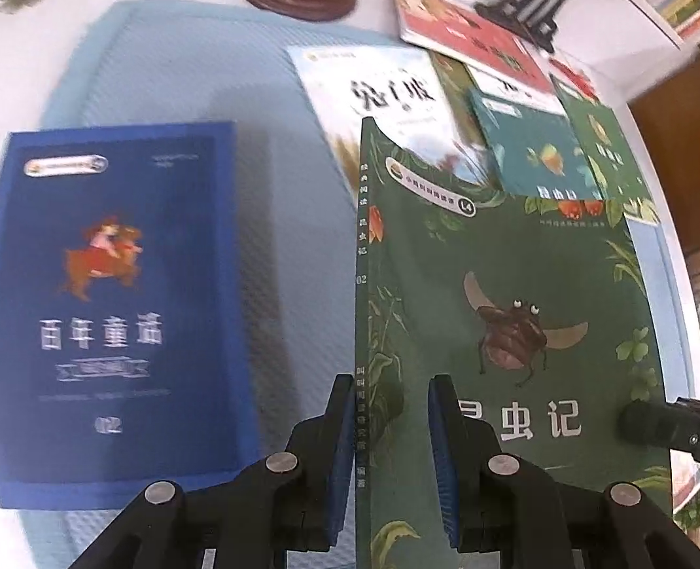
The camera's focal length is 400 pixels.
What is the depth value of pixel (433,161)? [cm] approximately 33.0 cm
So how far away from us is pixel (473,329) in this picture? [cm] approximately 15.7 cm
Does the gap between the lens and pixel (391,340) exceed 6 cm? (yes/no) yes
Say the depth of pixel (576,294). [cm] approximately 16.9 cm
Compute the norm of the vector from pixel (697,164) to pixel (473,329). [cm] approximately 72.5 cm
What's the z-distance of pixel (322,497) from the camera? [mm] approximately 71 mm
